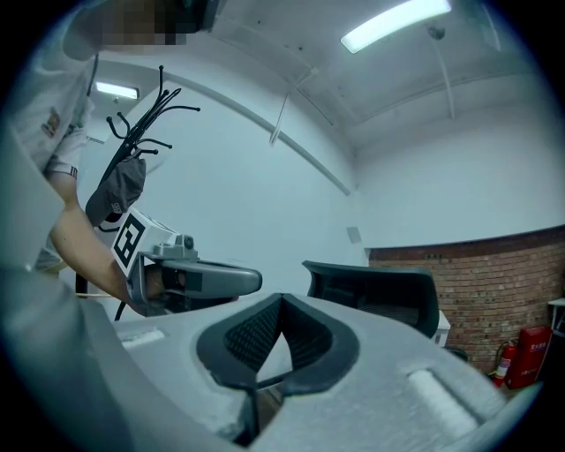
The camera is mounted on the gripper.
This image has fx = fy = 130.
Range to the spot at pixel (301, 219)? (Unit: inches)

47.7 inches

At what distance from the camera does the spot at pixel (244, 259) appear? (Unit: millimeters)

856 millimeters

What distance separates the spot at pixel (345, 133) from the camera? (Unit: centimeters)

191.0 centimeters

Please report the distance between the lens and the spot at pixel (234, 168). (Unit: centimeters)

88.3 centimeters

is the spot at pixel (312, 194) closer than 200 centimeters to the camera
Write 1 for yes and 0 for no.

1

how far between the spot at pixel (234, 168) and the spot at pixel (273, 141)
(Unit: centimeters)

49.9 centimeters

